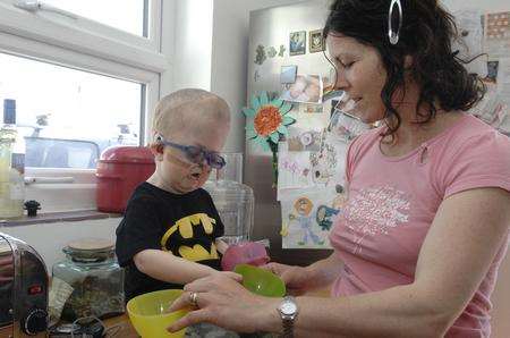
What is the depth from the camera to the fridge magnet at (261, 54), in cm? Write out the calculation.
Edge pixels: (262, 44), (259, 64)
Real size across the view ≈ 7.6 cm
Size in pixels = √((262 - 259)² + (64 - 44)²) = 20 px
Focal length ≈ 440 px
Distance from the camera = focal length × real size / size in pixels = 440 × 7.6 / 20 = 167.2 cm
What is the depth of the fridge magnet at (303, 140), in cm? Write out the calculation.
Edge pixels: (286, 138), (321, 138)
Real size across the view ≈ 12.1 cm
Size in pixels = 321 - 286 = 35 px
Distance from the camera = focal length × real size / size in pixels = 440 × 12.1 / 35 = 152.1 cm
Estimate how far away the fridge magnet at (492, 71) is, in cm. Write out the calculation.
Edge pixels: (493, 60), (490, 82)
Real size across the view ≈ 6.1 cm
Size in pixels = √((493 - 490)² + (82 - 60)²) = 22 px
Distance from the camera = focal length × real size / size in pixels = 440 × 6.1 / 22 = 122.0 cm
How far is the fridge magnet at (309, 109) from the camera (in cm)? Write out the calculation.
Edge pixels: (299, 107), (323, 107)
Real size across the view ≈ 8.3 cm
Size in pixels = 323 - 299 = 24 px
Distance from the camera = focal length × real size / size in pixels = 440 × 8.3 / 24 = 152.2 cm
